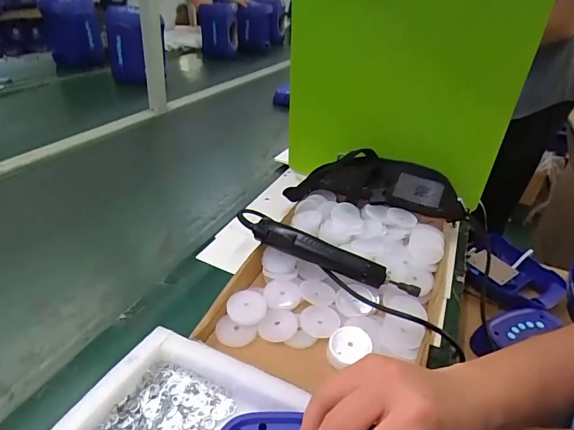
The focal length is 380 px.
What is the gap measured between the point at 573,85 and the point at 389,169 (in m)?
0.83

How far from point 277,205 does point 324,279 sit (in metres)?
0.23

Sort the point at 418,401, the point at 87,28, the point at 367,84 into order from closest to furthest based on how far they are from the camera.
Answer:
the point at 418,401, the point at 367,84, the point at 87,28

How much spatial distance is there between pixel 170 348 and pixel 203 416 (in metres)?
0.08

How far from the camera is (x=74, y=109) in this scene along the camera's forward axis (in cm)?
136.4

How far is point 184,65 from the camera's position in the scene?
1.90 metres

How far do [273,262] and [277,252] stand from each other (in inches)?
0.72

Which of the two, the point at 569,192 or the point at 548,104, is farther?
the point at 569,192

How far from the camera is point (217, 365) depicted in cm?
40.0

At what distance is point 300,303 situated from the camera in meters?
0.52

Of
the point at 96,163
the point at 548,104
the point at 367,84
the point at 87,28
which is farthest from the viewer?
the point at 87,28

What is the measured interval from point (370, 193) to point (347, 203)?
0.04 m

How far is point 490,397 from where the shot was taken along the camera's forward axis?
28.7cm

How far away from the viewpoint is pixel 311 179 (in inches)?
27.14

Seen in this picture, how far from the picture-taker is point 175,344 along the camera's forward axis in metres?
0.41

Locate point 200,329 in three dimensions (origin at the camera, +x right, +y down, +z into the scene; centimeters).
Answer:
(-10.2, 13.5, 45.1)

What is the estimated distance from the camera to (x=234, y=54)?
1981 mm

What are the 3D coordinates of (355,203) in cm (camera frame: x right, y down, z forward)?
(12.1, -2.0, 67.7)

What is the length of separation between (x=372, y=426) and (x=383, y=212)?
439 mm

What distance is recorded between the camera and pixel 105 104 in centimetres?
137.9

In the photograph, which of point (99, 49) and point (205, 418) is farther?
point (99, 49)

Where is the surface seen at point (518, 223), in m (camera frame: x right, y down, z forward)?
(1.228, 0.046, 2.031)

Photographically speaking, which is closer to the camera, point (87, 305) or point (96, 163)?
point (87, 305)
